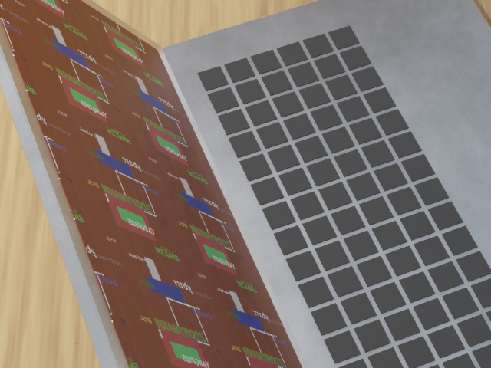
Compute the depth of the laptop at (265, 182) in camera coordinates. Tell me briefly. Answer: 737 mm.
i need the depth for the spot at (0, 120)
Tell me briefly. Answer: Roughly 778 mm from the viewpoint.
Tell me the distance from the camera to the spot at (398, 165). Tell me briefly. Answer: The camera is 745 mm from the spot at (398, 165).
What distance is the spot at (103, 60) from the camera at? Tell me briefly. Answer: It's 690 mm away.
